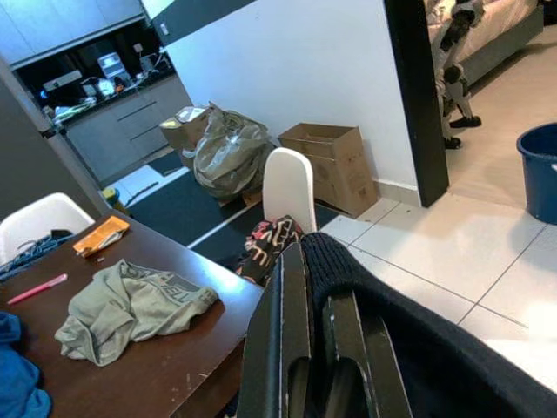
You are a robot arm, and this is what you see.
More than 1 metre between the camera and the olive garment @ x=130, y=305?
Answer:
no
What's the 3D distance the olive garment @ x=130, y=305 to the point at x=344, y=392 in meters?
Answer:
approximately 0.539 metres
Checking: how far is the point at x=124, y=348 from my camera right now in meters?
Answer:
approximately 0.501 metres
